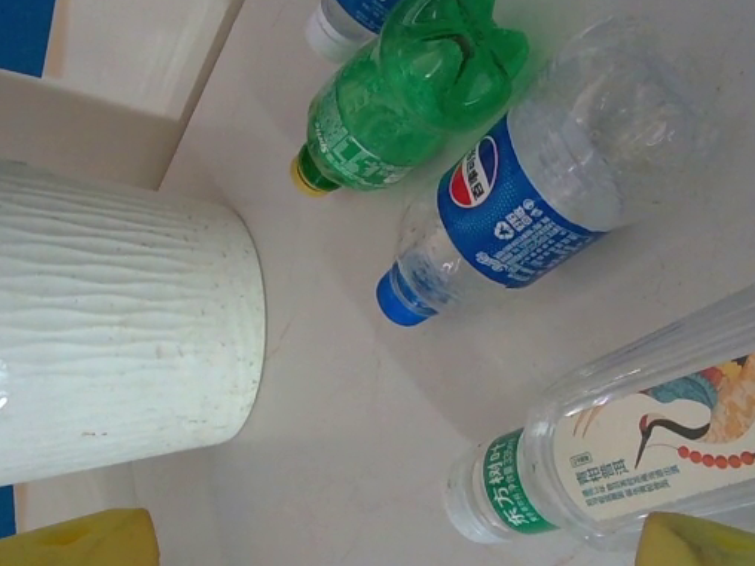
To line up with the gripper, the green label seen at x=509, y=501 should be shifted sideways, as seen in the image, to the left.
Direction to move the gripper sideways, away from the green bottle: left.
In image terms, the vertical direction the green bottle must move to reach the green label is down.
